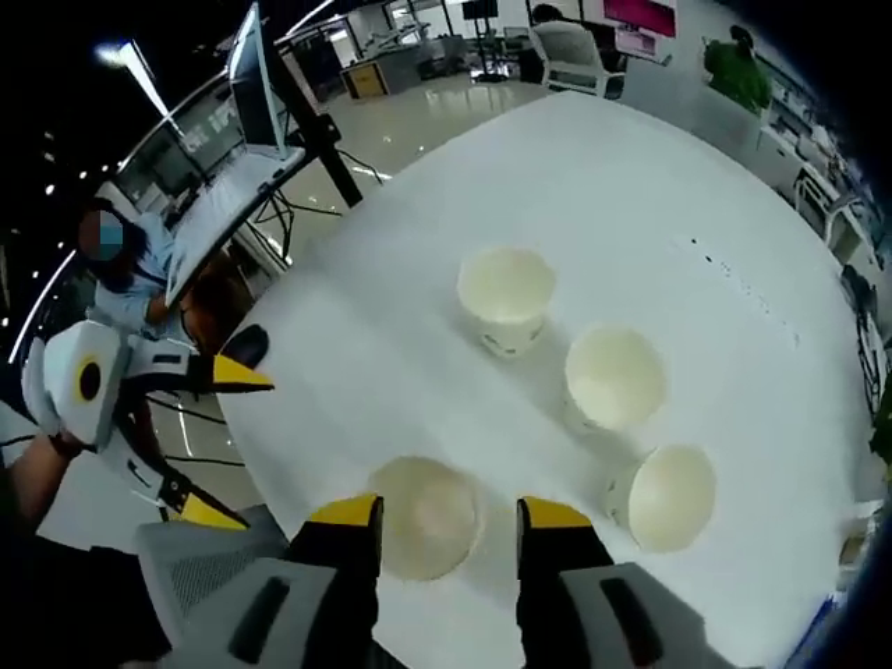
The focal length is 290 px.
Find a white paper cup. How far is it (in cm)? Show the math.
Position in the image: (506, 285)
Edge pixels: (457, 287), (546, 312)
Size in the image = sqrt((546 - 457)^2 + (312 - 287)^2) = 92 px
Actual size ≈ 6.7 cm
Distance = focal length * actual size / size in the image = 290 * 6.7 / 92 = 21.1 cm
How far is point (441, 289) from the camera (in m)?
0.313
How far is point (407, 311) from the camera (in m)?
0.311
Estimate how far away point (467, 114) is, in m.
1.960
